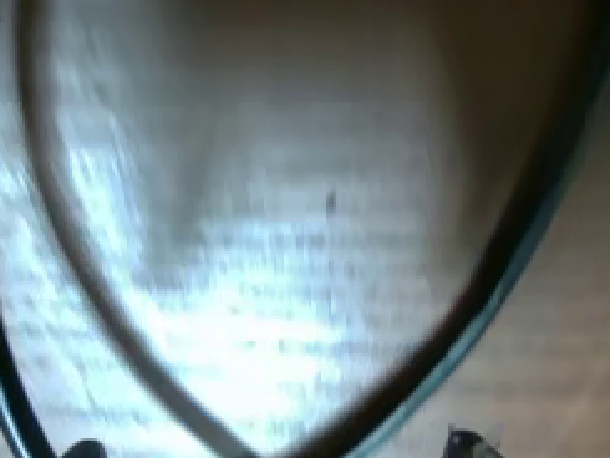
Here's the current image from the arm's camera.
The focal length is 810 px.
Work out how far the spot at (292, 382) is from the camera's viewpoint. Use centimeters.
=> about 12.2 centimeters
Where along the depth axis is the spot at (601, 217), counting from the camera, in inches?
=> about 4.3 inches
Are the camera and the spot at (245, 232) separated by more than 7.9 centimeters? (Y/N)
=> Y
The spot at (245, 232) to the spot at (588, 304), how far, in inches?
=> about 2.0 inches
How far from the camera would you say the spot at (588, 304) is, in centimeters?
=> about 11.7 centimeters
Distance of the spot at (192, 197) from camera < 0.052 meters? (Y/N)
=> N
